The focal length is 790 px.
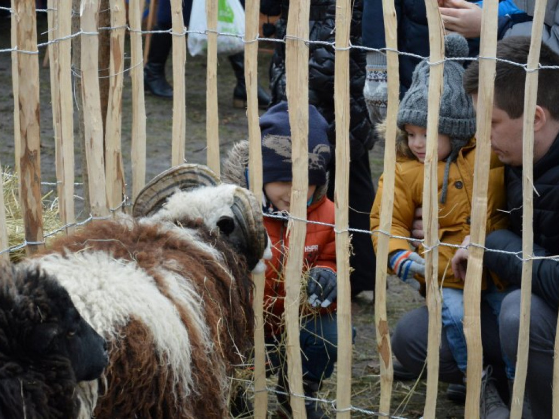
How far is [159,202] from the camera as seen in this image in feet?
9.13

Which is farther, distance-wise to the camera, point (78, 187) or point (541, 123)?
point (78, 187)

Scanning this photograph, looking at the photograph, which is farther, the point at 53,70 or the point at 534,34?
the point at 53,70

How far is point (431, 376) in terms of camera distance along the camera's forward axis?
2879 mm

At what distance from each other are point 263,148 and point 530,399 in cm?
141

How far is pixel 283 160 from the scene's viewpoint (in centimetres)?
317

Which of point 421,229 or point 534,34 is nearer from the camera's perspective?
point 534,34

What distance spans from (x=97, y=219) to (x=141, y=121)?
450mm

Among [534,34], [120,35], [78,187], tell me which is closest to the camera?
[534,34]

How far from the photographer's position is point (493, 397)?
329cm

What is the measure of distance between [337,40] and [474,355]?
3.96ft

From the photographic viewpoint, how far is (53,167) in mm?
6801

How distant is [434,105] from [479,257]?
54 cm

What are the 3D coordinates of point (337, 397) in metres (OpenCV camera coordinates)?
(0.22, 0.73, 3.07)

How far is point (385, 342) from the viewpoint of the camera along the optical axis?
296cm

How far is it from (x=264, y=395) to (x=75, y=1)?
1741 mm

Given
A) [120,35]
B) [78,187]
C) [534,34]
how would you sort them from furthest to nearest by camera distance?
[78,187], [120,35], [534,34]

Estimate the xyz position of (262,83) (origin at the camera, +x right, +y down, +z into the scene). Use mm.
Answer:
(-209, -1536, 9625)

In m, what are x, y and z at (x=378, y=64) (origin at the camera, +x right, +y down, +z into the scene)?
(0.46, -0.68, 3.68)

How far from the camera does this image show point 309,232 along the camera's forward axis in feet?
10.9

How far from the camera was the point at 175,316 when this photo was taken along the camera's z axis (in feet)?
7.54

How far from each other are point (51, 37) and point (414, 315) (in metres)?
1.91

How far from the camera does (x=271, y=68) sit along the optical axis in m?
4.57
